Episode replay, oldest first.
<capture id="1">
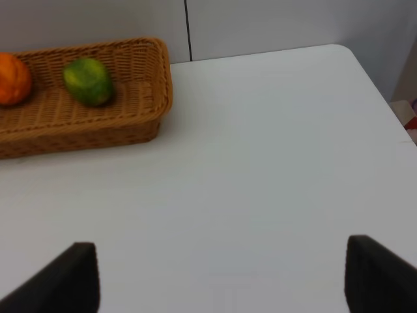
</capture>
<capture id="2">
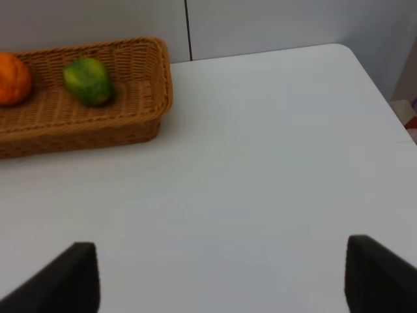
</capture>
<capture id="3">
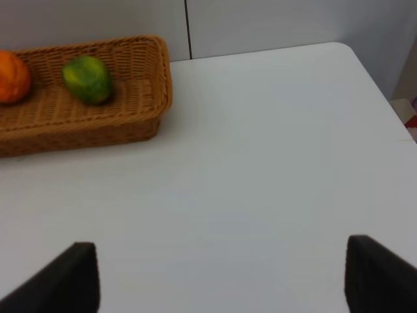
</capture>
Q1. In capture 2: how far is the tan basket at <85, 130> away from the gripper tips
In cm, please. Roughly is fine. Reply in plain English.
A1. 40 cm from the fingertips.

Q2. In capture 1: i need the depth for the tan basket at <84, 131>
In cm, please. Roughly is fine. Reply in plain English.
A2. Approximately 48 cm.

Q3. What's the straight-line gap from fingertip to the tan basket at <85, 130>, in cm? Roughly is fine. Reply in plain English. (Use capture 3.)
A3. 40 cm, roughly.

